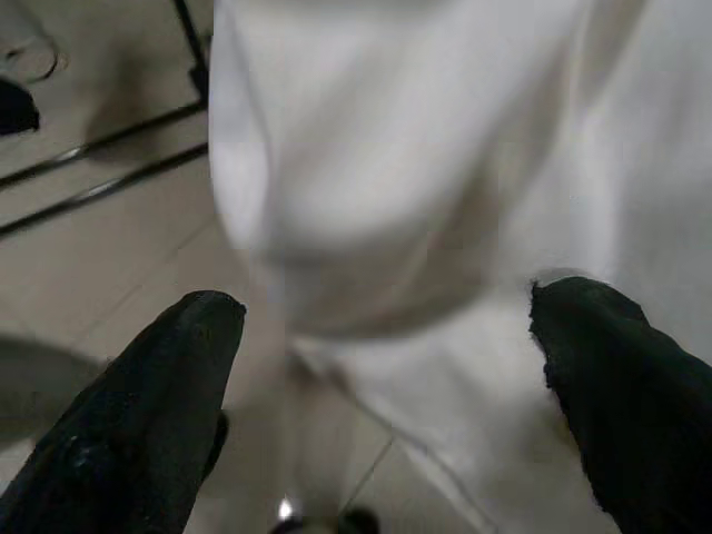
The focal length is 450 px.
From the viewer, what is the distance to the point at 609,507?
72 mm

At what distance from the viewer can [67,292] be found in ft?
2.883

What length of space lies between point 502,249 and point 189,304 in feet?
0.239

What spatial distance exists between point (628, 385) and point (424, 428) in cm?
7.3

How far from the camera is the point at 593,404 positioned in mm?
78

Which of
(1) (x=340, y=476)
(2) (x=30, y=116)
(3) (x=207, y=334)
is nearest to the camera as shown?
(3) (x=207, y=334)

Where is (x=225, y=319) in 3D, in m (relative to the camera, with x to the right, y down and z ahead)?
(-0.027, 0.011, 0.096)

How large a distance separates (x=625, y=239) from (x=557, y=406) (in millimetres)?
49

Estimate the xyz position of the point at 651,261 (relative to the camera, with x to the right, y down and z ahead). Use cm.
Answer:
(6.6, -0.1, 9.7)

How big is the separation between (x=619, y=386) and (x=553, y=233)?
1.67 inches

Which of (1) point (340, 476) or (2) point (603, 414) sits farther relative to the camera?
(1) point (340, 476)

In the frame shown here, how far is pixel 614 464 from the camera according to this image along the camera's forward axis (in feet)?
0.233

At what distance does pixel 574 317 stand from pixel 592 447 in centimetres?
2.3

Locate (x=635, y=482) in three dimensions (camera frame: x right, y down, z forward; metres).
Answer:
(0.043, 0.032, 0.066)

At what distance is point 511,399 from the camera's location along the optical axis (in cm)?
11.8

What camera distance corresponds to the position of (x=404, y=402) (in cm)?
13.3

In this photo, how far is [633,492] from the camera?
2.61 inches

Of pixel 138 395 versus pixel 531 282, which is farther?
pixel 531 282

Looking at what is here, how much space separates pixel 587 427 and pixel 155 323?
0.081m

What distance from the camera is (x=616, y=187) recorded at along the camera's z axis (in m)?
0.097

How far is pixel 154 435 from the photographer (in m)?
0.063

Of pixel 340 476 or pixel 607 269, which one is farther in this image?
pixel 340 476

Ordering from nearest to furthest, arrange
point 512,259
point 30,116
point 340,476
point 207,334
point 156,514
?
point 156,514
point 207,334
point 512,259
point 30,116
point 340,476
